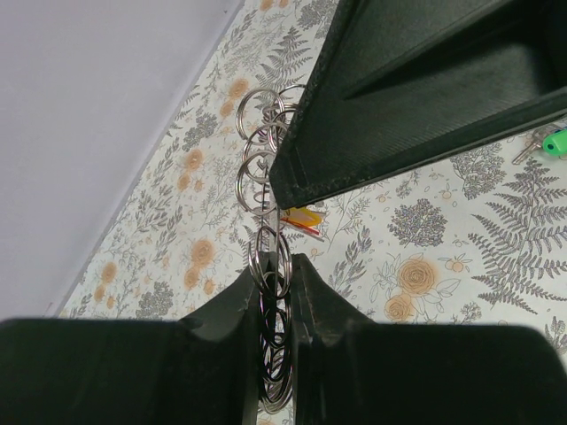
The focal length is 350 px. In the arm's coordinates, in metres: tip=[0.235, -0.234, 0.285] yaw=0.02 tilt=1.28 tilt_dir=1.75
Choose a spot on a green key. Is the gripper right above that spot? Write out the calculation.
Green key: pixel (554, 145)
Going straight down, the gripper lands at: (395, 313)
Error right in the image ~ 0.174 m
Error up in the image ~ 0.150 m
Image right, in the arm's axes = (cos(yaw), sin(yaw)) = (cos(0.02), sin(0.02)) = (1.000, 0.020)
Image up, in the arm's axes = (-sin(yaw), cos(yaw)) = (-0.020, 1.000)
Move = error right * image right + error up * image up = 0.174 * (1.000, 0.020) + 0.150 * (-0.020, 1.000) = (0.171, 0.153) m
Goal = tip + move = (0.235, -0.234) + (0.171, 0.153) = (0.406, -0.081) m
Length of the move = sqrt(0.171**2 + 0.153**2) = 0.229 m
Lined up (within 0.02 m)? 0.229 >= 0.02, so no
